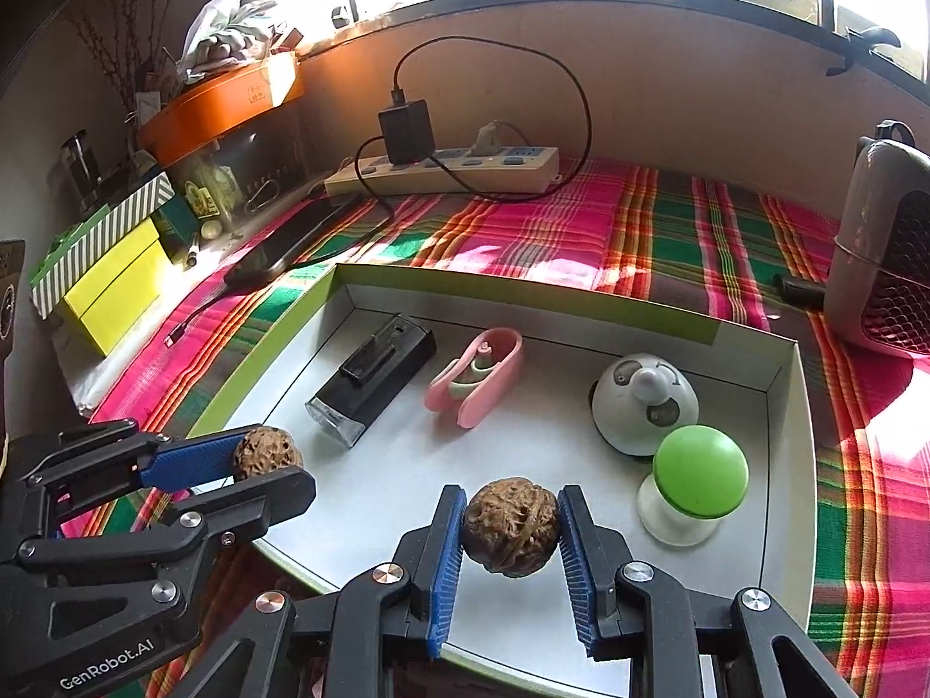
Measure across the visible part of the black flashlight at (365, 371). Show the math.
Actual size: about 2.8 cm
Edges: (348, 356), (395, 397)
Apparent size = sqrt((395 - 348)^2 + (397 - 356)^2) = 62 px
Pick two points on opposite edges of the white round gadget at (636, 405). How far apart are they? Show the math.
Actual size: about 4.1 cm
Edges: (599, 434), (681, 372)
Apparent size = sqrt((681 - 599)^2 + (434 - 372)^2) = 103 px
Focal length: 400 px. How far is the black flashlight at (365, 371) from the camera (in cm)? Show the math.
Depth = focal length * actual size / apparent size = 400 * 2.8 / 62 = 18.1 cm
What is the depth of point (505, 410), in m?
0.171
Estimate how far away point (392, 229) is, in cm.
30.2
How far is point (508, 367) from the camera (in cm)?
16.8
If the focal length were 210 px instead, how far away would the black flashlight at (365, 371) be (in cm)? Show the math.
Depth = focal length * actual size / apparent size = 210 * 2.8 / 62 = 9.5 cm
